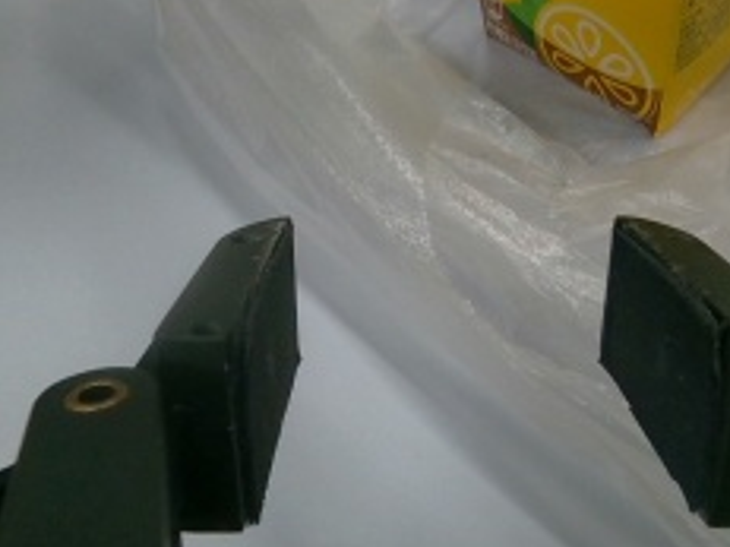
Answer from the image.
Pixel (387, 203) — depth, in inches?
7.3in
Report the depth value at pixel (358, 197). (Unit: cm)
18.9cm
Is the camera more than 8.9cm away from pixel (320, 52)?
yes
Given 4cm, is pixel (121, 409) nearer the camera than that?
no
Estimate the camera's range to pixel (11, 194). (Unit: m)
0.230m
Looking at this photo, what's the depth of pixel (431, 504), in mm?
147mm
